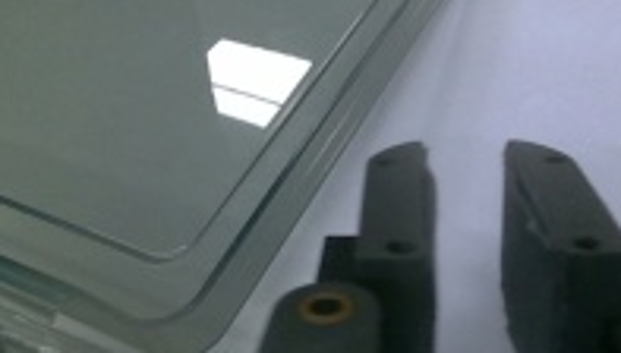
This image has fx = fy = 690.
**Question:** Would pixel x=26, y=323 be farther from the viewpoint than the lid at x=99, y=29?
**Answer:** No.

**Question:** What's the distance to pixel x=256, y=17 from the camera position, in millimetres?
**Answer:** 166mm.

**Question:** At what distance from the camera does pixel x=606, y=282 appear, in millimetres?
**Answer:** 68mm.

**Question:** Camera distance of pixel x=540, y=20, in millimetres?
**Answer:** 148mm.

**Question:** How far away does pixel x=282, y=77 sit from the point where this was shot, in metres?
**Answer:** 0.149m.

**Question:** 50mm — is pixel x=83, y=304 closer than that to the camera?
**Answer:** No.

